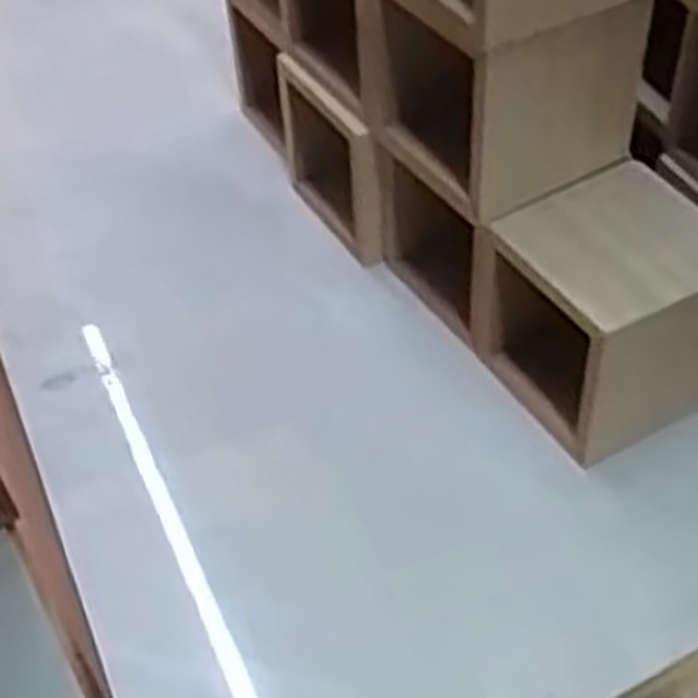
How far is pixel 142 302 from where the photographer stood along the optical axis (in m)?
0.636

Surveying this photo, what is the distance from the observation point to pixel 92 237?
26.58 inches

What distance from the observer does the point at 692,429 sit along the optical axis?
552 millimetres

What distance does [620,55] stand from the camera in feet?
1.676

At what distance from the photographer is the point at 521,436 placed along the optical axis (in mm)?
556

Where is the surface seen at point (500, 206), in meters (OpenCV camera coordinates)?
(0.070, -0.065, 0.532)

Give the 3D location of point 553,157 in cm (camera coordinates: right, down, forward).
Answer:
(9.5, -8.7, 53.4)

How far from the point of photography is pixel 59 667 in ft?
2.421

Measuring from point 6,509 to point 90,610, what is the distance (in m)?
0.350

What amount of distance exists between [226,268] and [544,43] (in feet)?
0.783

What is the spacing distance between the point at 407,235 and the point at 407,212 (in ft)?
0.055

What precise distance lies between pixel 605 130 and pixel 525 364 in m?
0.116

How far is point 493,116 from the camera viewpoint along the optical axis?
497 millimetres

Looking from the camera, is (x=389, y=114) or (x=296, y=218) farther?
(x=296, y=218)

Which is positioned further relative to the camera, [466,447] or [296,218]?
[296,218]

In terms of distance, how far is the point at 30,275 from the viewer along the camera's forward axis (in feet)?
2.143

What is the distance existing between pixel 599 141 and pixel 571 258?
0.063 meters

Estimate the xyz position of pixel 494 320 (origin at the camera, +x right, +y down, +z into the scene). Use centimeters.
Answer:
(7.2, -1.3, 56.5)

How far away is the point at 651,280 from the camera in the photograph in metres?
0.500

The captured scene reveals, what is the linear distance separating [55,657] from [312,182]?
1.173 feet
